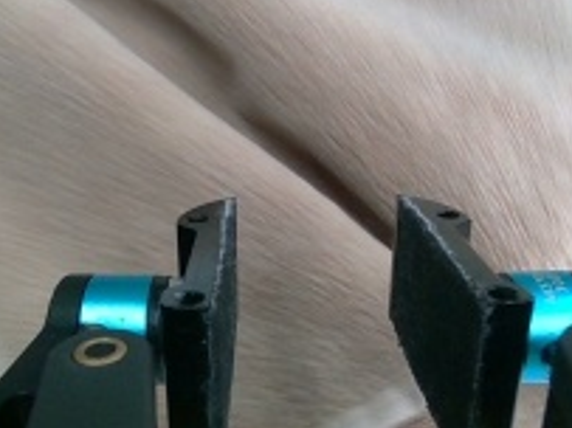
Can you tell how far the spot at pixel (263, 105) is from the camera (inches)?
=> 7.4
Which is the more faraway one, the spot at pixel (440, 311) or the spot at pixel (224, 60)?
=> spot at pixel (224, 60)
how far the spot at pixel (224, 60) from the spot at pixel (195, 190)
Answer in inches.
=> 2.0
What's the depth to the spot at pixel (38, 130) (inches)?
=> 6.5
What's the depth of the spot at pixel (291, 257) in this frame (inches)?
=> 6.0
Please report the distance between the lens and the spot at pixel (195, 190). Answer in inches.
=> 6.4
